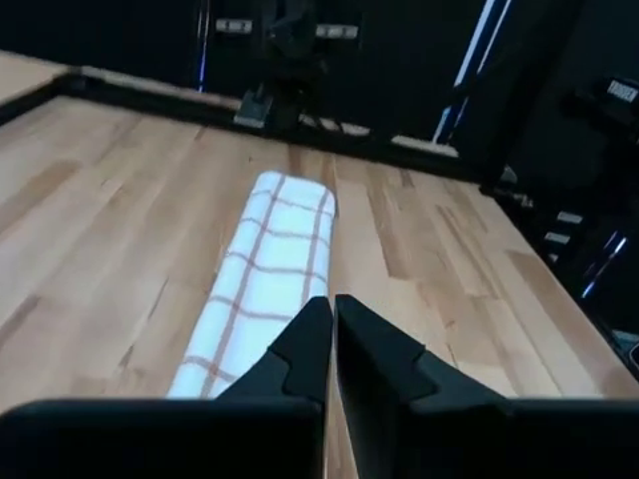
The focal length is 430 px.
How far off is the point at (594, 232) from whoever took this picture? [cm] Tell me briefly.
Its depth is about 87.4cm.
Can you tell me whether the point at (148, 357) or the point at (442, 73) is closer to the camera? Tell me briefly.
The point at (148, 357) is the nearer one.
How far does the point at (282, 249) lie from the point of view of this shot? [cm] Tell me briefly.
The point at (282, 249) sits about 45.3cm away.
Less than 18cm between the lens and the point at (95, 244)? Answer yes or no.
no
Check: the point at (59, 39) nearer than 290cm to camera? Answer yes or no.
yes
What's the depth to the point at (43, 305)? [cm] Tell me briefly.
Roughly 32.6cm from the viewpoint.
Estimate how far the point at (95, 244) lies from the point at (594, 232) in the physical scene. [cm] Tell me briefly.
Around 89.2cm.
